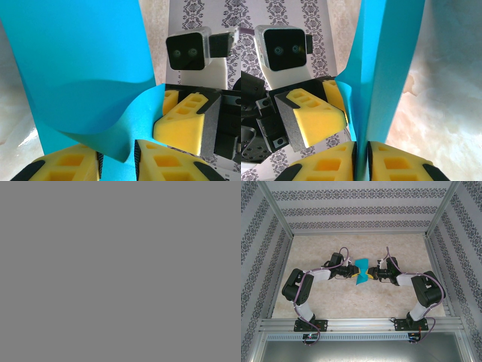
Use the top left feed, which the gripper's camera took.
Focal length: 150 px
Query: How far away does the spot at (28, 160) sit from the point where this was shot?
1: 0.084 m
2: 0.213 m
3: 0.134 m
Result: 3
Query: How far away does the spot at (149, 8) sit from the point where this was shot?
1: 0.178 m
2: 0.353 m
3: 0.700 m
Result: 2
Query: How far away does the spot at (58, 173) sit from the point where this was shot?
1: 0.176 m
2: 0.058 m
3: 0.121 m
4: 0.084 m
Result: 2
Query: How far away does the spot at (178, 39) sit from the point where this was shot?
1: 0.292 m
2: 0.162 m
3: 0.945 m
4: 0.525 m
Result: 2
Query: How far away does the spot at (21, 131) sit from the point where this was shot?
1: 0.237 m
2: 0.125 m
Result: 2
